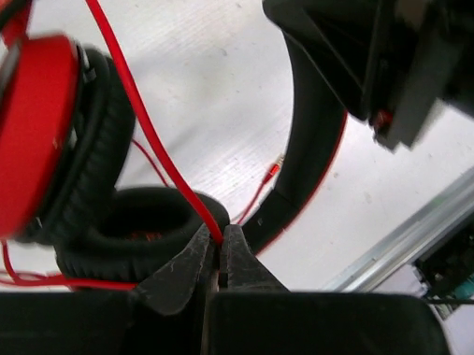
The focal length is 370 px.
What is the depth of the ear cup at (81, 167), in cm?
14.7
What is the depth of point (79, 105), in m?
0.128
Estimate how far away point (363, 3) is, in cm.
11.3
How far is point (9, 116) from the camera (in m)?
0.120
